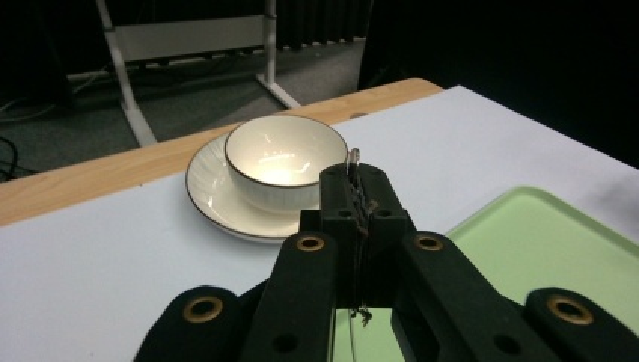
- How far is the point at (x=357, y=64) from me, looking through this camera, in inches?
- about 92 inches
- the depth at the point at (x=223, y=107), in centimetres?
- about 171 centimetres
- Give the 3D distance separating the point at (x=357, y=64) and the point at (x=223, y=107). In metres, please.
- about 1.10 metres
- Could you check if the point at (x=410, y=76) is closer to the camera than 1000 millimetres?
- no
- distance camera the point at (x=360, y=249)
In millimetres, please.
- about 83 millimetres
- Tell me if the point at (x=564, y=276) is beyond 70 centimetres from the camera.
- no
